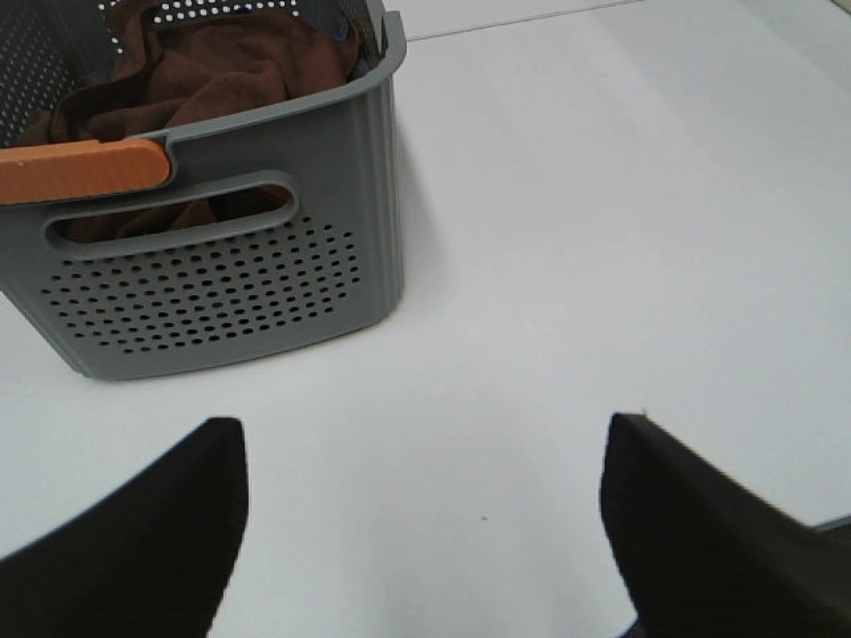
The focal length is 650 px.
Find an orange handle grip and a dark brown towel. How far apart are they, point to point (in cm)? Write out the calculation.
Orange handle grip: pixel (75, 169), depth ~ 28.3 cm
Dark brown towel: pixel (169, 65), depth ~ 46.9 cm
Gap across the image ~ 11.2 cm
Depth gap = 46.9 - 28.3 = 18.6 cm
Total distance = sqrt(gap across the image**2 + depth gap**2) = sqrt(11.2**2 + 18.6**2) = 21.7 cm
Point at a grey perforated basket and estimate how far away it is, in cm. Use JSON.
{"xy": [302, 273], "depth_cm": 38.7}
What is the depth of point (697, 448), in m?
0.389
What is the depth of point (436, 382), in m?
0.429
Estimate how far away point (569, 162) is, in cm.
56.9
